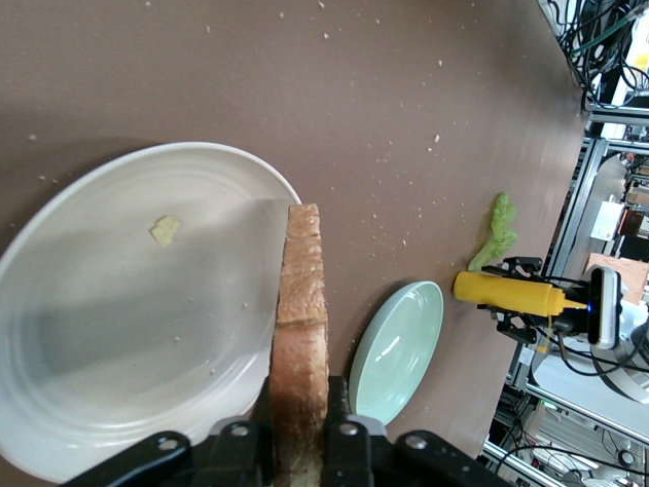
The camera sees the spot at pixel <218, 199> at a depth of 23.9 cm.
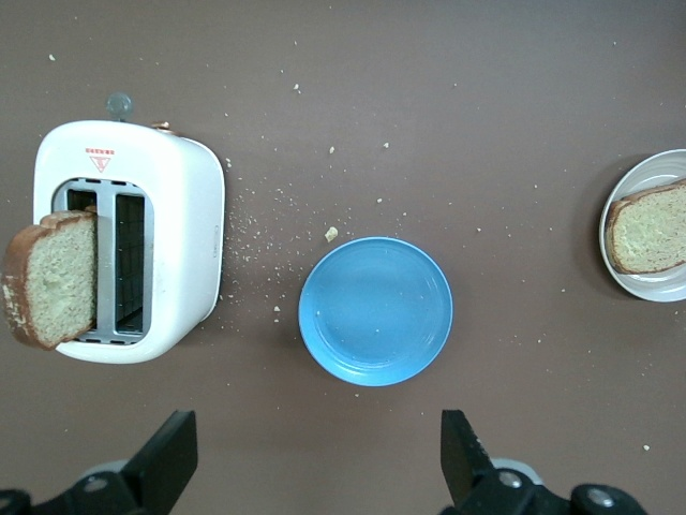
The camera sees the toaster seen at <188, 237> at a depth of 39.0 cm.
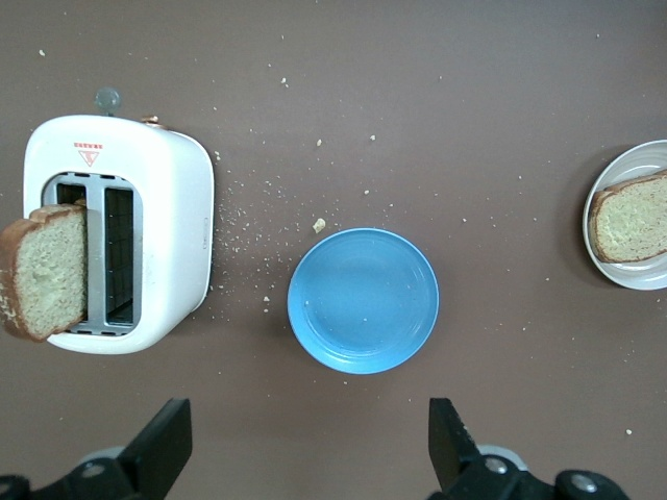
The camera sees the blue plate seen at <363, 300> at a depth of 54.6 cm.
